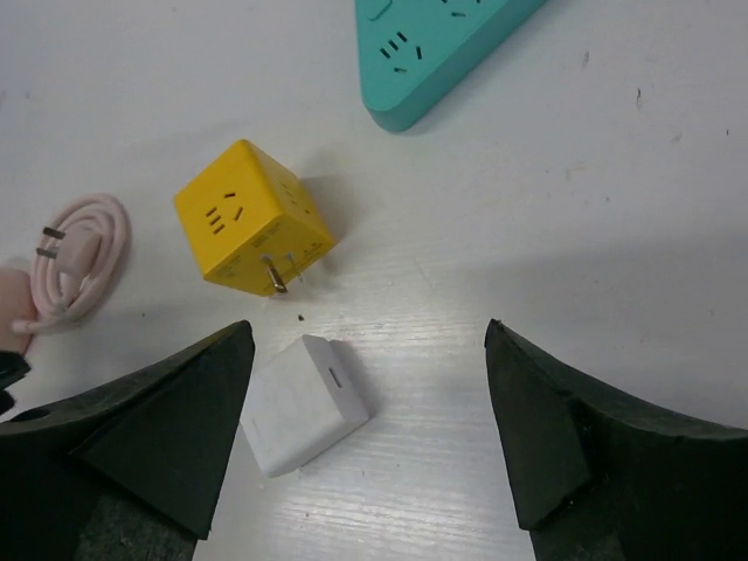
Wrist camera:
### Is the plain white block at pixel 305,403 less than 2 inches away from the gripper tips or not?
Options: No | Yes
No

### Is the teal triangular socket strip at pixel 438,40 less than 3 inches away from the gripper tips or not?
Options: No | Yes
No

